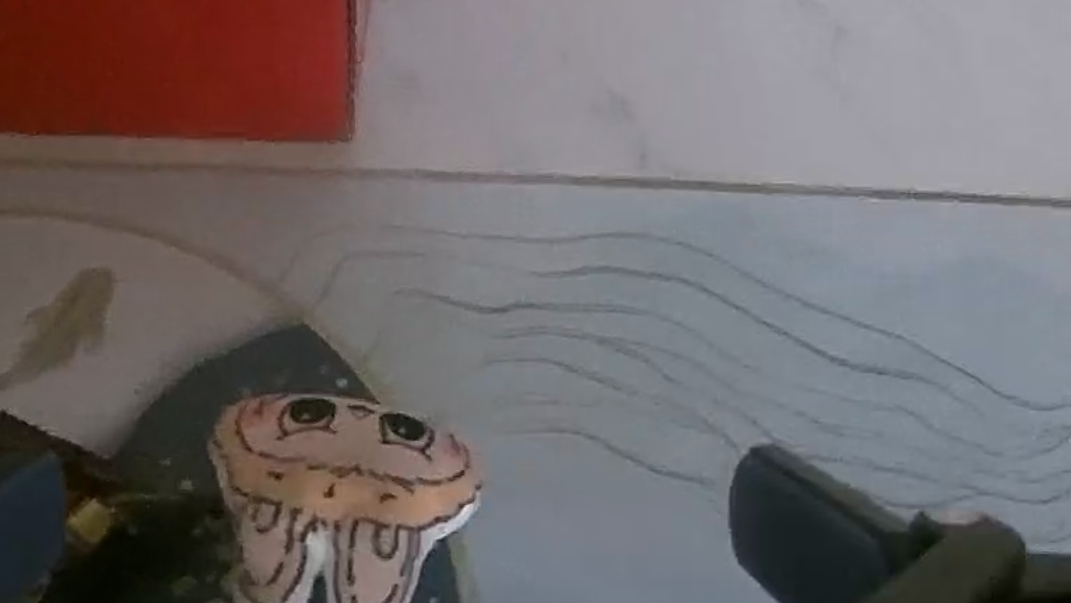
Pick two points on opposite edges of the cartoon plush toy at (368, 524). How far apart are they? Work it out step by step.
Physical size: about 4.1 cm
Opposite edges: (226, 503), (446, 537)
Size in pixels = sqrt((446 - 226)^2 + (537 - 503)^2) = 223 px
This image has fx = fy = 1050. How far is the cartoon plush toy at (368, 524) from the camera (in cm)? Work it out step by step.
Depth = focal length * physical size / size in pixels = 1050 * 4.1 / 223 = 19.3 cm
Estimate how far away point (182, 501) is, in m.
0.21
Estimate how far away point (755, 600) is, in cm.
19.9
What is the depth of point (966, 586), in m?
0.07
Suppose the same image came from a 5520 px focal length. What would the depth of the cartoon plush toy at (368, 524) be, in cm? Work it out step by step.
Depth = focal length * physical size / size in pixels = 5520 * 4.1 / 223 = 101.5 cm
